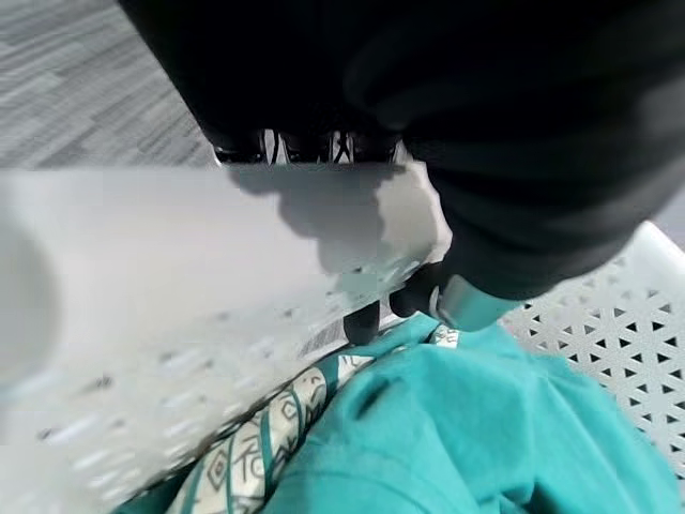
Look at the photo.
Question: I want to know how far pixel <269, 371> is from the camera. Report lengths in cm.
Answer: Maybe 10 cm.

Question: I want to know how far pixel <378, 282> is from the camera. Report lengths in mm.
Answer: 94 mm, roughly.

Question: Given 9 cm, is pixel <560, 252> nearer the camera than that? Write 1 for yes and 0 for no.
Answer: 1

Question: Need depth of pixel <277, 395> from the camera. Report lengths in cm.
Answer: The camera is 12 cm from pixel <277, 395>.

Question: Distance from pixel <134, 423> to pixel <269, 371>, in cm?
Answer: That's roughly 3 cm.

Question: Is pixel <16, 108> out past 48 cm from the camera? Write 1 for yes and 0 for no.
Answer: 1

